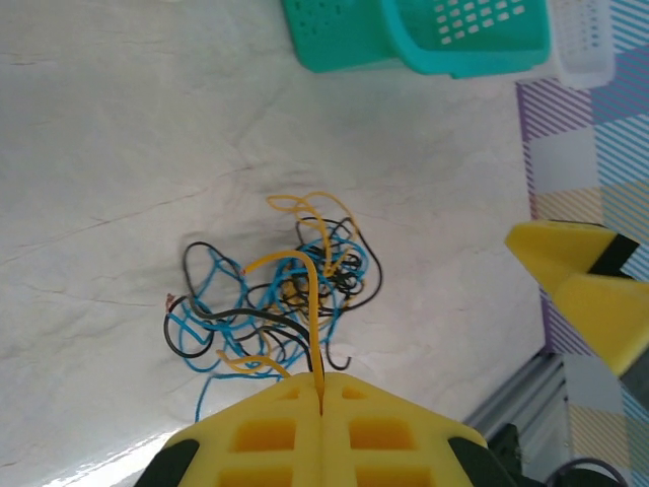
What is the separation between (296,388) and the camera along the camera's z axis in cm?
8.2

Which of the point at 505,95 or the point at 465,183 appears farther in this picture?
the point at 505,95

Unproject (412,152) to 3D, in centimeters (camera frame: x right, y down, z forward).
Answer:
(9.1, -9.0, 38.9)

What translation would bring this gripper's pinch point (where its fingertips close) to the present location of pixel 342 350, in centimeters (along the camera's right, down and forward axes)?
(1.8, 4.7, 21.9)

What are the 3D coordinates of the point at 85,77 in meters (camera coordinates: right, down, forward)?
(-0.118, -0.085, 0.200)

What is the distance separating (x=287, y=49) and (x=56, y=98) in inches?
6.32

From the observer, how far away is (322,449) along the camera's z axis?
60mm

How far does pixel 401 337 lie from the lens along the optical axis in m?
0.36

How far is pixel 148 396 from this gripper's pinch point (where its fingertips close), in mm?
159

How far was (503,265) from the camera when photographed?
0.51 metres

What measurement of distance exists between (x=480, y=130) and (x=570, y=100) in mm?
211

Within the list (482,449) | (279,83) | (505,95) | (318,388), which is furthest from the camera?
(505,95)

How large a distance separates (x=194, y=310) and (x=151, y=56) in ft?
0.48

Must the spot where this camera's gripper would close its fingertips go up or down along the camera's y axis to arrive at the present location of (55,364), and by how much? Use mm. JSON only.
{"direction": "down", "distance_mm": 21}

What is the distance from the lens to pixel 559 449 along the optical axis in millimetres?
619

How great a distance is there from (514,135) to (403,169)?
28.2cm

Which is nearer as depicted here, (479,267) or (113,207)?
(113,207)

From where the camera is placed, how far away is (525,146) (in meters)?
0.64

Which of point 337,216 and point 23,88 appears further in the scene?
point 337,216

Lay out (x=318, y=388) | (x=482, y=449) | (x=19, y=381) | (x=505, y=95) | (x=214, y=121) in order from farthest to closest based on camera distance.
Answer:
(x=505, y=95) → (x=214, y=121) → (x=19, y=381) → (x=318, y=388) → (x=482, y=449)

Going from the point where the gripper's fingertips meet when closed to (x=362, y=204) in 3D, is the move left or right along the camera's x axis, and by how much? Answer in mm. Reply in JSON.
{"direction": "right", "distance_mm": 36}

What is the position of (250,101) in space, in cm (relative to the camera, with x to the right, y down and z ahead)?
(-4.5, -9.6, 26.6)

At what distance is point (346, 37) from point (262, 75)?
6.4cm

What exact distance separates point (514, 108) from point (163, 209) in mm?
531

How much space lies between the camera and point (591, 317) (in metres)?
0.16

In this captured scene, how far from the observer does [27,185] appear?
7.17 inches

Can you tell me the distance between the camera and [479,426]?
44.6 cm
